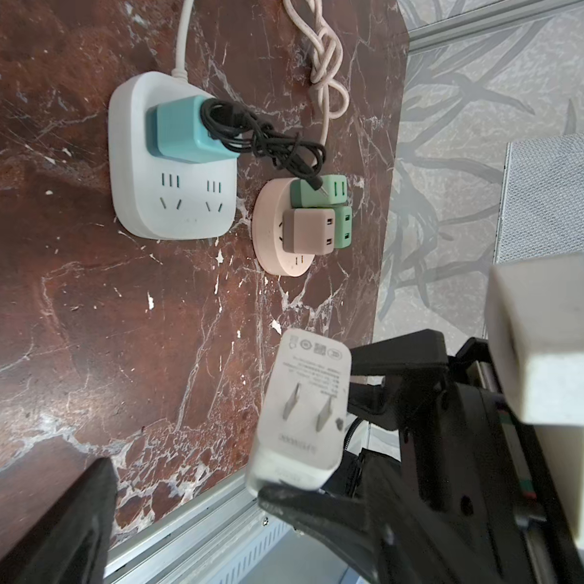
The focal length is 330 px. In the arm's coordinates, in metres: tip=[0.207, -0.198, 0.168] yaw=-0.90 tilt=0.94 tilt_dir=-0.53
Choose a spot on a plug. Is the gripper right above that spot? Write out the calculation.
Plug: at (303, 409)
Going straight down, the gripper lands at: (23, 354)
Offset right in the image ~ 0.040 m
Offset up in the image ~ 0.004 m
Image right, in the arm's axes = (cos(yaw), sin(yaw)) = (cos(-0.90), sin(-0.90)) = (0.622, -0.783)
Image up, in the arm's axes = (-sin(yaw), cos(yaw)) = (0.783, 0.622)
Move = offset right * image right + offset up * image up = 0.040 * (0.622, -0.783) + 0.004 * (0.783, 0.622) = (0.028, -0.029) m
Goal = tip + move = (0.207, -0.198) + (0.028, -0.029) = (0.235, -0.227) m
Distance to move = sqrt(0.028**2 + (-0.029)**2) = 0.040 m
Lined up (within 0.02 m)? 0.040 >= 0.02, so no
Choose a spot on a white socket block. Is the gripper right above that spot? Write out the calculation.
White socket block: at (192, 203)
Going straight down, the gripper lands at: (23, 354)
Offset right in the image ~ 0.105 m
Offset up in the image ~ 0.085 m
Image right, in the arm's axes = (cos(yaw), sin(yaw)) = (cos(-0.90), sin(-0.90)) = (0.622, -0.783)
Image up, in the arm's axes = (-sin(yaw), cos(yaw)) = (0.783, 0.622)
Move = offset right * image right + offset up * image up = 0.105 * (0.622, -0.783) + 0.085 * (0.783, 0.622) = (0.132, -0.029) m
Goal = tip + move = (0.207, -0.198) + (0.132, -0.029) = (0.339, -0.227) m
Distance to move = sqrt(0.132**2 + (-0.029)**2) = 0.135 m
Lined up (within 0.02 m)? 0.135 >= 0.02, so no
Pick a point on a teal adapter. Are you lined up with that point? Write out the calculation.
Teal adapter: at (189, 129)
Going straight down, the gripper lands at: (23, 354)
Offset right in the image ~ 0.065 m
Offset up in the image ~ 0.117 m
Image right, in the arm's axes = (cos(yaw), sin(yaw)) = (cos(-0.90), sin(-0.90)) = (0.622, -0.783)
Image up, in the arm's axes = (-sin(yaw), cos(yaw)) = (0.783, 0.622)
Move = offset right * image right + offset up * image up = 0.065 * (0.622, -0.783) + 0.117 * (0.783, 0.622) = (0.132, 0.022) m
Goal = tip + move = (0.207, -0.198) + (0.132, 0.022) = (0.339, -0.176) m
Distance to move = sqrt(0.132**2 + 0.022**2) = 0.134 m
Lined up (within 0.02 m)? 0.134 >= 0.02, so no
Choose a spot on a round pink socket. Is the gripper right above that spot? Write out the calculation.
Round pink socket: at (269, 232)
Going straight down, the gripper lands at: (23, 354)
Offset right in the image ~ 0.214 m
Offset up in the image ~ 0.065 m
Image right, in the arm's axes = (cos(yaw), sin(yaw)) = (cos(-0.90), sin(-0.90)) = (0.622, -0.783)
Image up, in the arm's axes = (-sin(yaw), cos(yaw)) = (0.783, 0.622)
Move = offset right * image right + offset up * image up = 0.214 * (0.622, -0.783) + 0.065 * (0.783, 0.622) = (0.184, -0.127) m
Goal = tip + move = (0.207, -0.198) + (0.184, -0.127) = (0.391, -0.325) m
Distance to move = sqrt(0.184**2 + (-0.127)**2) = 0.224 m
Lined up (within 0.02 m)? 0.224 >= 0.02, so no
